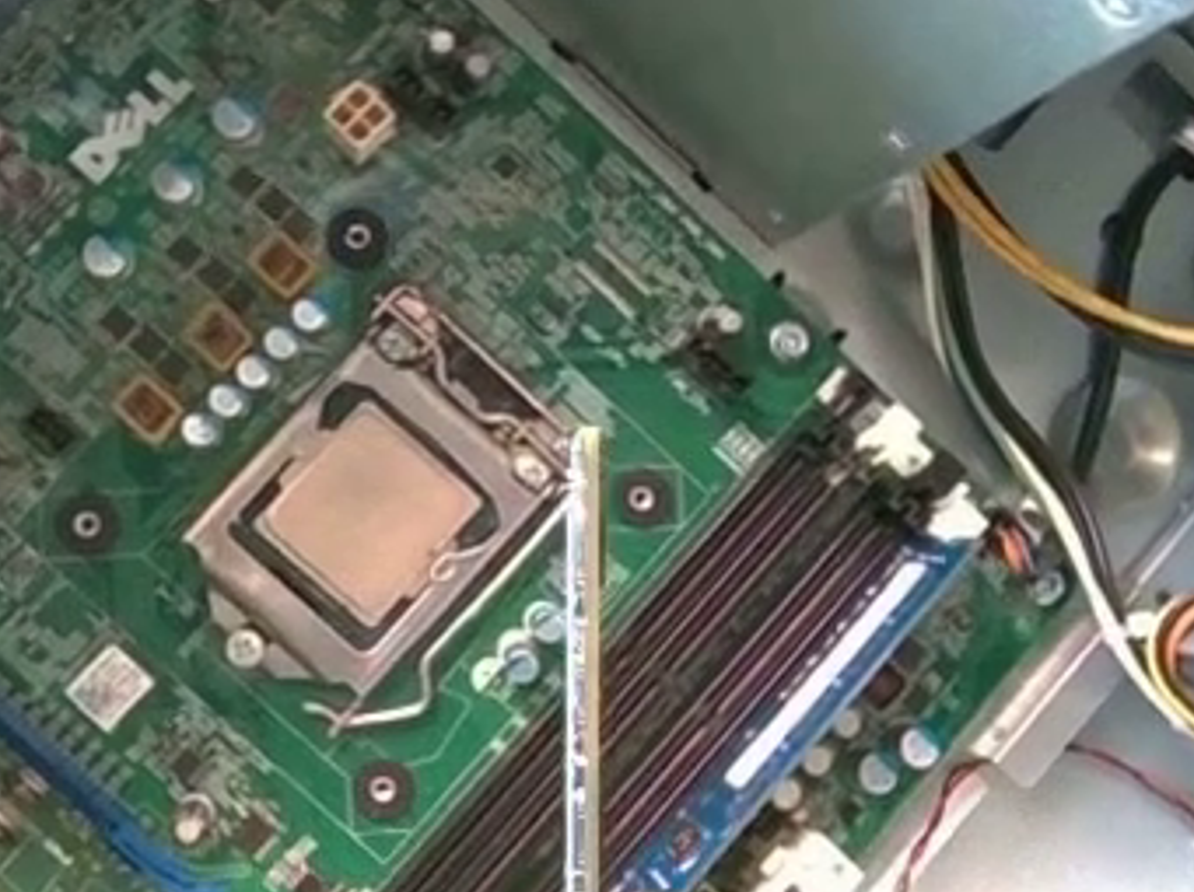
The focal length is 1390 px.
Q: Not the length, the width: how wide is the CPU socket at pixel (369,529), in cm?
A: 6.7 cm.
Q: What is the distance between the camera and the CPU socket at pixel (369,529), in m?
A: 0.263 m.
